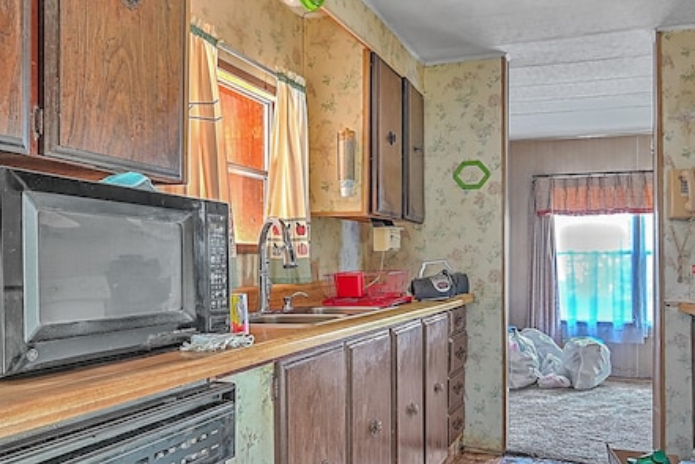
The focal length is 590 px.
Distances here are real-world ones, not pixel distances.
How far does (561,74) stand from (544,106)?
0.78 meters

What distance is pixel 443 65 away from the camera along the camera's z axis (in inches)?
150

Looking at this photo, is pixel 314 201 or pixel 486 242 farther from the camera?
pixel 486 242

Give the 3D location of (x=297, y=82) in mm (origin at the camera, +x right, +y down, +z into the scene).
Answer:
(-230, -697, 2856)

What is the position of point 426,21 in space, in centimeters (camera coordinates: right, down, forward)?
(43, -112, 320)

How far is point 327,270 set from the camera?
3242mm

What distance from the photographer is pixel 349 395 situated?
1950 mm

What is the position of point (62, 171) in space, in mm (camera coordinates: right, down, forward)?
(-662, -140, 1457)

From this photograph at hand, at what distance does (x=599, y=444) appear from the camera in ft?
11.7

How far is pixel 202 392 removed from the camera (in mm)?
1269

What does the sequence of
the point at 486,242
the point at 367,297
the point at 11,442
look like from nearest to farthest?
the point at 11,442, the point at 367,297, the point at 486,242

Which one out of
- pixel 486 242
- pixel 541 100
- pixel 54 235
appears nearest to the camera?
pixel 54 235

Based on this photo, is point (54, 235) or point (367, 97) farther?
point (367, 97)

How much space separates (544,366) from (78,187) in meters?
5.00

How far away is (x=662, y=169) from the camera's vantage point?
3235 millimetres

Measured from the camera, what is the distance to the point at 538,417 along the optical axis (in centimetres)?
424

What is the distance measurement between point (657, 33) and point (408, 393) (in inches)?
96.2

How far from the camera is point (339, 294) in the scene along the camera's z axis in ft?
9.74

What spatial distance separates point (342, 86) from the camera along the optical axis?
9.76ft

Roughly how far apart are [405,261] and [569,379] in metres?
2.49

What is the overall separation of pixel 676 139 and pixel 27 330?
331 cm

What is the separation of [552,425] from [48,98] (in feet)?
12.5

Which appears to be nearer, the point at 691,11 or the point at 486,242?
the point at 691,11
